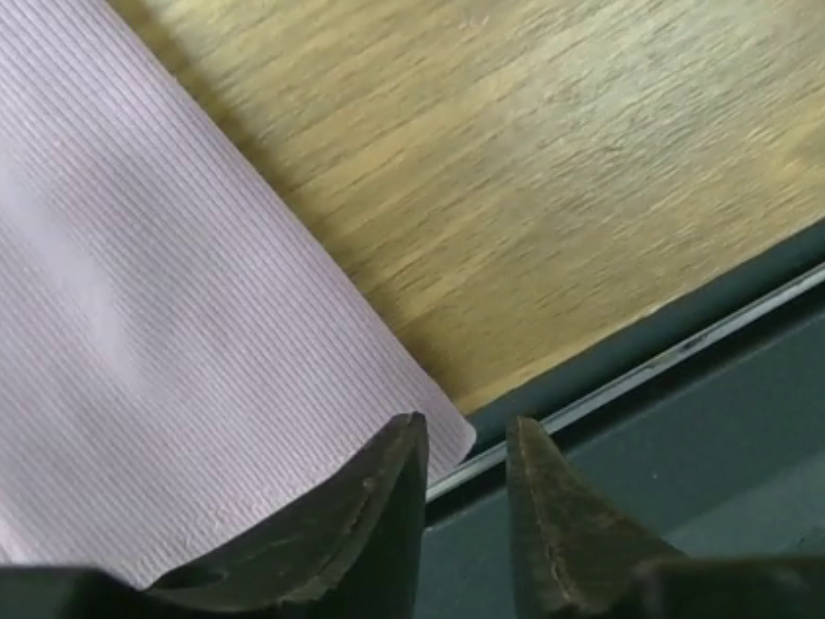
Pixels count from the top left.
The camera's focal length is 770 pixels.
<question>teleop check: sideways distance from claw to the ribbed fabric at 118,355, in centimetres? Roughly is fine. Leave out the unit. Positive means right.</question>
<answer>-7</answer>
